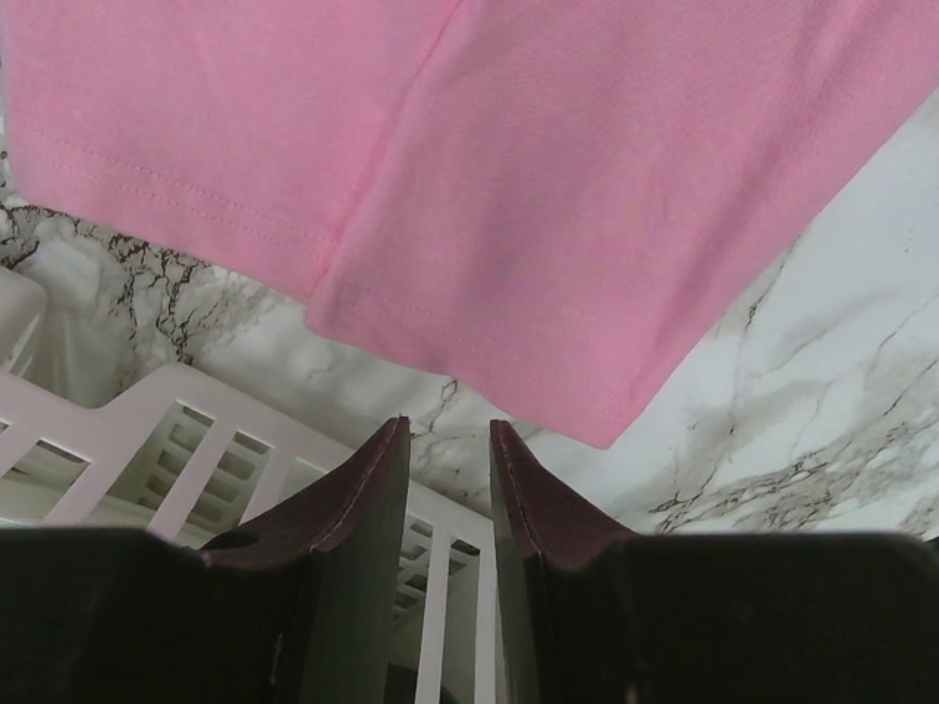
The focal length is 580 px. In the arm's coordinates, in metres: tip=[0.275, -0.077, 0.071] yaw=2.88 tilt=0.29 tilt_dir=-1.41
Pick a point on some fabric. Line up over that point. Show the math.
Fabric: pixel (514, 197)
Where the gripper would land: (475, 315)
Offset right in the image ~ 0.011 m
Offset up in the image ~ 0.042 m
Image right, in the arm's axes = (cos(yaw), sin(yaw)) = (cos(2.88), sin(2.88)) = (-0.966, 0.259)
Image up, in the arm's axes = (-sin(yaw), cos(yaw)) = (-0.259, -0.966)
Move = offset right * image right + offset up * image up = 0.011 * (-0.966, 0.259) + 0.042 * (-0.259, -0.966) = (-0.022, -0.038) m
New position = tip + move = (0.275, -0.077) + (-0.022, -0.038) = (0.253, -0.115) m
Length of the move = sqrt((-0.022)**2 + (-0.038)**2) = 0.044 m
Lined up already (within 0.02 m)? 0.044 >= 0.02, so no
